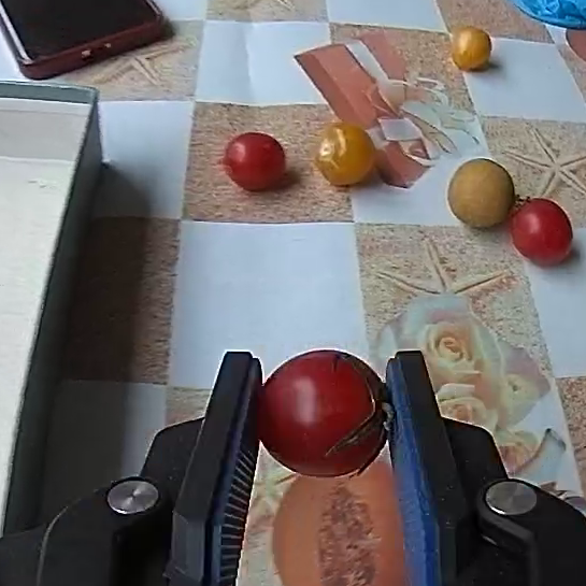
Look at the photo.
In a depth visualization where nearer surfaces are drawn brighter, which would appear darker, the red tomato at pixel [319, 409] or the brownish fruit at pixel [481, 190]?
the brownish fruit
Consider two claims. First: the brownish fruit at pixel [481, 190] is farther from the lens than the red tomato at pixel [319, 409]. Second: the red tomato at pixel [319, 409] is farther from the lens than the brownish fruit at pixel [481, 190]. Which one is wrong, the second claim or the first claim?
the second claim
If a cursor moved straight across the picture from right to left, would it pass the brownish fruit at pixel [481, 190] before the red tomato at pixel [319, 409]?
yes
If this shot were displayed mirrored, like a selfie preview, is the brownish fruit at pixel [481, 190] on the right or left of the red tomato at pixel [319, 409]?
left
